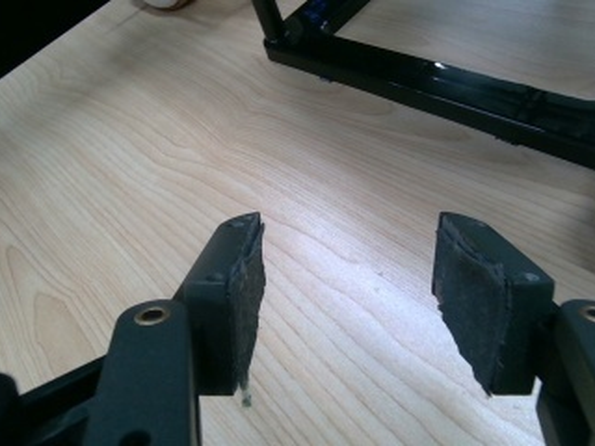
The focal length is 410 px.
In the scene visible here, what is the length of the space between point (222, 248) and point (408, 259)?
12.4 cm

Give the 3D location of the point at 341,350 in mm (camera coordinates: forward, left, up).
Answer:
(174, -19, -55)

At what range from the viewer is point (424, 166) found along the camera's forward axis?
0.213 meters

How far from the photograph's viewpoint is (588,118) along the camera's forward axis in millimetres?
183

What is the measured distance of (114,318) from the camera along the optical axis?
0.730 ft

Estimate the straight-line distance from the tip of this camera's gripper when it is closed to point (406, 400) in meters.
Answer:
0.081

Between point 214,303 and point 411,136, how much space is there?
0.613ft

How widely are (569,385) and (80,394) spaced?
8.0 cm

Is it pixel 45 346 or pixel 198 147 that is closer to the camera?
pixel 45 346

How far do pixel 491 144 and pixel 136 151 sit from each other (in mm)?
239

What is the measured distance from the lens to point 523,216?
18.0cm

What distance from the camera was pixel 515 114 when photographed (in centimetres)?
19.8

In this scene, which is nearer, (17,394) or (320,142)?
(17,394)

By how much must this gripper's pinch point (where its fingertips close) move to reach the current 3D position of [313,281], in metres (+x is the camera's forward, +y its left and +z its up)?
(0.085, 0.006, -0.022)

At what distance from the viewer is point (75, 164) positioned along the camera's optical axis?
0.317 meters

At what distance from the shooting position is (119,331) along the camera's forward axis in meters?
0.066

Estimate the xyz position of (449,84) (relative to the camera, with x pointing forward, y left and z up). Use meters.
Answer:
(0.224, -0.086, 0.078)

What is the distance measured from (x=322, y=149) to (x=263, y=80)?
0.309 ft

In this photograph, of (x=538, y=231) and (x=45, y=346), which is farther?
(x=45, y=346)

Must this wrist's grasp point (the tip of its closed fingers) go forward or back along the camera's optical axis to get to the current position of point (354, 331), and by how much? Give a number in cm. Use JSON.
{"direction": "forward", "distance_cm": 6.4}

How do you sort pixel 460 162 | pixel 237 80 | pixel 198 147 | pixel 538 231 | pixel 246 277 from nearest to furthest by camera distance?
pixel 246 277 → pixel 538 231 → pixel 460 162 → pixel 198 147 → pixel 237 80

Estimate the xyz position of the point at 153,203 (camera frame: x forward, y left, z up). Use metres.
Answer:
(0.264, 0.092, 0.013)

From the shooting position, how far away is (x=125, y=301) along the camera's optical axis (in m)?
0.226

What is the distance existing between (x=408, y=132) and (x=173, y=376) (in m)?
0.204

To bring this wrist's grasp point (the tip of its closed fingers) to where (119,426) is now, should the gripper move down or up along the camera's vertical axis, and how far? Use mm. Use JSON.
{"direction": "down", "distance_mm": 18}

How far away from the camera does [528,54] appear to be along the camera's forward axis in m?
0.233

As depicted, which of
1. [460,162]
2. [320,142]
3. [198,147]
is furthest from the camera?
[198,147]
